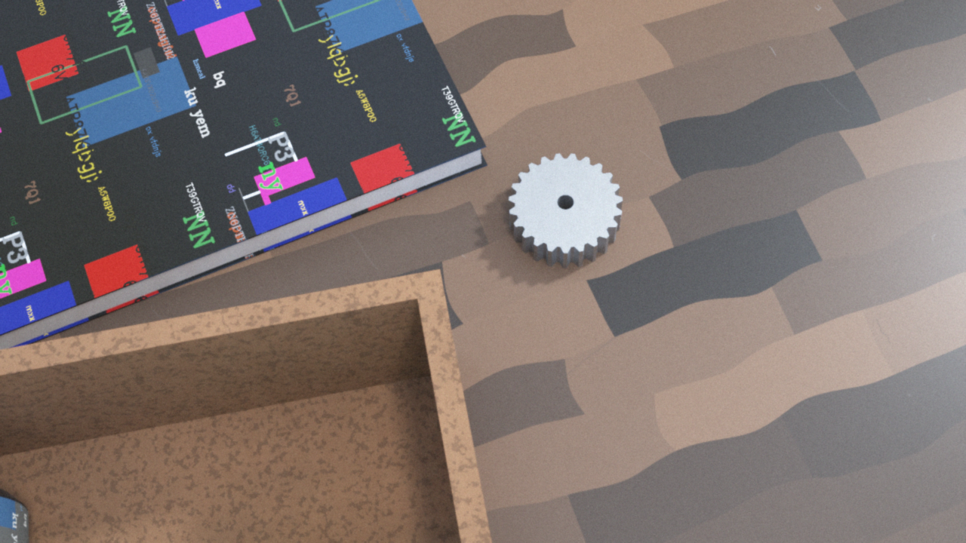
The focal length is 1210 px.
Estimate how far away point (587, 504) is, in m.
0.447
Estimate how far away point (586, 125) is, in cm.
51.8
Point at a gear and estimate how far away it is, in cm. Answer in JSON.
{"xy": [564, 210], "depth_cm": 48.4}
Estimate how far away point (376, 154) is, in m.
0.497
